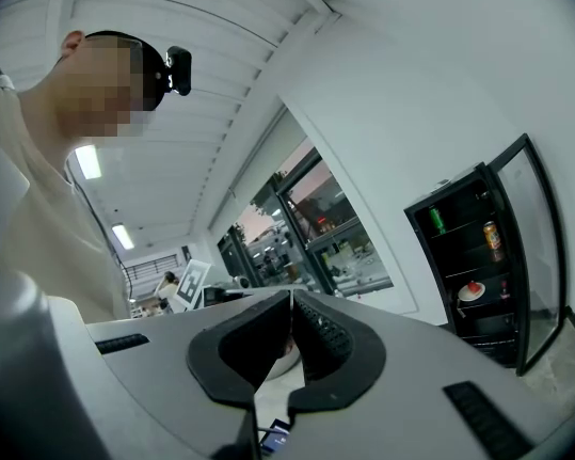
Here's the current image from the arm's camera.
closest between the point at (220, 288) and the point at (277, 203):
the point at (220, 288)
the point at (435, 207) camera distance:
22.8 inches
the point at (274, 96) observed depth:
51.6 inches
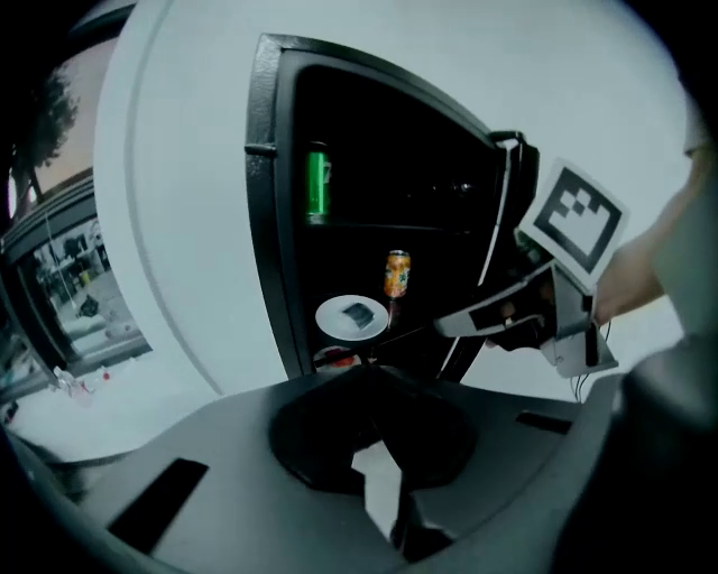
closest between the white plate @ (352, 316) and the point at (325, 298):
the white plate @ (352, 316)
the point at (230, 316) camera distance:
16.3 inches
the point at (457, 184) observed depth:
9.8 inches
